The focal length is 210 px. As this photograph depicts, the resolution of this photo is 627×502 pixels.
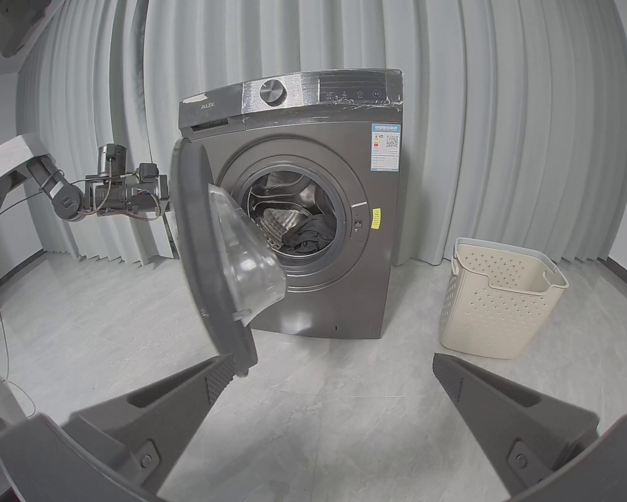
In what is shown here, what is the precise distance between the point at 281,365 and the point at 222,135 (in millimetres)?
729

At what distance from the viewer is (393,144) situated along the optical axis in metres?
0.439

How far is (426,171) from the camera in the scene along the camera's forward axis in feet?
3.211

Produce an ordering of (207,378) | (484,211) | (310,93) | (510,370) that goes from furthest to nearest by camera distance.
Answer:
(484,211) → (510,370) → (310,93) → (207,378)

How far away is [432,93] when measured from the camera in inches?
30.99

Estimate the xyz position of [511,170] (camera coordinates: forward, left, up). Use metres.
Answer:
(0.828, -1.064, 0.436)

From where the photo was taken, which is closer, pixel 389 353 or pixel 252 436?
pixel 252 436

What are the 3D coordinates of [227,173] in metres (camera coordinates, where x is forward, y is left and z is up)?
(0.549, 0.238, 0.212)

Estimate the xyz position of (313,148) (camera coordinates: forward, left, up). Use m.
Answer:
(0.481, 0.002, 0.245)

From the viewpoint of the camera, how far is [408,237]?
1.116m

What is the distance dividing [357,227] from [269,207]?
46.8 centimetres

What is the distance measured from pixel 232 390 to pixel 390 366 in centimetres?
53.0

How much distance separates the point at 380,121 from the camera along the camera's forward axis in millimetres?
421

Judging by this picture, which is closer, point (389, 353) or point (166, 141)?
point (389, 353)

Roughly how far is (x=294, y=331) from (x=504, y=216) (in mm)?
1280

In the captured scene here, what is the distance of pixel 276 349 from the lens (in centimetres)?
75.1

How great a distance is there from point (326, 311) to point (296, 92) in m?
0.635

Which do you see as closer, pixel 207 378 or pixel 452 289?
pixel 207 378

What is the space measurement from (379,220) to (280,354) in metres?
0.575

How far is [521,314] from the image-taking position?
46.7 cm

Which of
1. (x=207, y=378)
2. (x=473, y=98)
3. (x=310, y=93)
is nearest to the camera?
(x=207, y=378)

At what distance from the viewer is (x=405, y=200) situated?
1.000 m

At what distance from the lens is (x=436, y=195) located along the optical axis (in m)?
1.008
